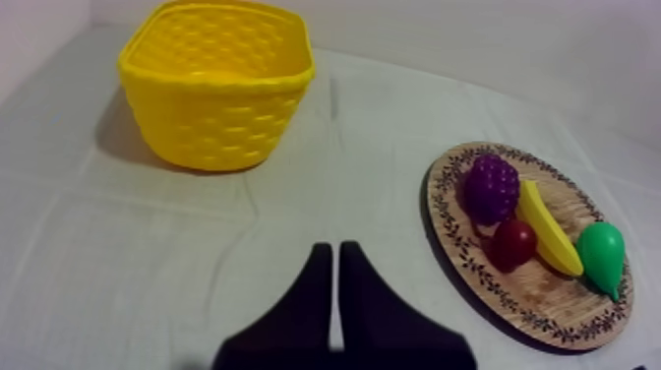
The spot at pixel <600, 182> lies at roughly 57.0 cm from the camera.
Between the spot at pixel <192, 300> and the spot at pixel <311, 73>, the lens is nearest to the spot at pixel <192, 300>.
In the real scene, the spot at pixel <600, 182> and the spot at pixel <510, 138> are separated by 20.6 cm, point to point.
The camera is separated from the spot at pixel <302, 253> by 33.5 cm.
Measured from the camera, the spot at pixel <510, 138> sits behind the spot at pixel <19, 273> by 34.8 cm.
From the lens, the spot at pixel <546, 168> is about 52.1 cm away.
